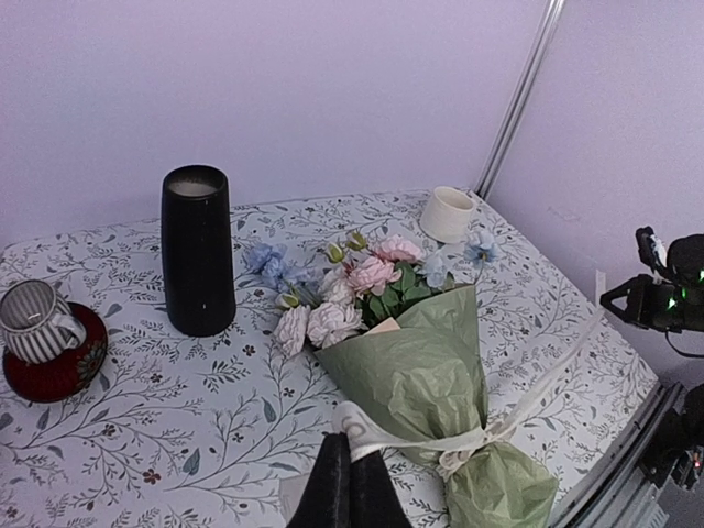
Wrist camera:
sensor-to-spot at (426, 119) distance - 0.778 m.
measured depth of the spot at (86, 44) - 0.382 m.
the spot at (591, 31) distance from lens - 0.629 m.
the spot at (215, 433) depth value - 0.373 m.
nearer of the spot at (437, 365) and the spot at (455, 151) - The spot at (437, 365).
